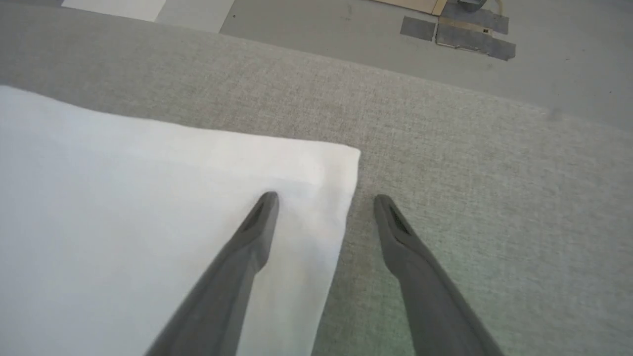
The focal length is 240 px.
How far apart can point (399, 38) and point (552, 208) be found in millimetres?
563

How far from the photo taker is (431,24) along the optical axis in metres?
0.552

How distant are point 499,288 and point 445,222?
0.032 meters

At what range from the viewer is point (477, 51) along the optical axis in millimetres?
541

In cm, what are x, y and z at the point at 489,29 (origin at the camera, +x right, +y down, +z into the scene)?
(39.9, -34.0, 55.1)

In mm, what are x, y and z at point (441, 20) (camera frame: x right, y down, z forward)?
(286, -362, 554)

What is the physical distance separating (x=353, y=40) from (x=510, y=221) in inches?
22.09

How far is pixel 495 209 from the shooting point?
0.332 ft

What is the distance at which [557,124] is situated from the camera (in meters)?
0.125

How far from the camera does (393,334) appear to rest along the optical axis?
90 mm

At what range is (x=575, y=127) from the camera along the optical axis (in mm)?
125

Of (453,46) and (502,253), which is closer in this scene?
(502,253)

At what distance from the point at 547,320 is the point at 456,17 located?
674 millimetres

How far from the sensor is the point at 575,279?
9.4 centimetres

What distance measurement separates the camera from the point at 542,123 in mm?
124

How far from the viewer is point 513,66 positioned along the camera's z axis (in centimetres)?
53.4

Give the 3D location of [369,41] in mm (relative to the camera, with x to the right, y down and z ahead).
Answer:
(118, -308, 552)

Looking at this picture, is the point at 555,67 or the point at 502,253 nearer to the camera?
the point at 502,253

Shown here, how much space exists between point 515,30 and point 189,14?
75.0cm

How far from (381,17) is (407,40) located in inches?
3.32
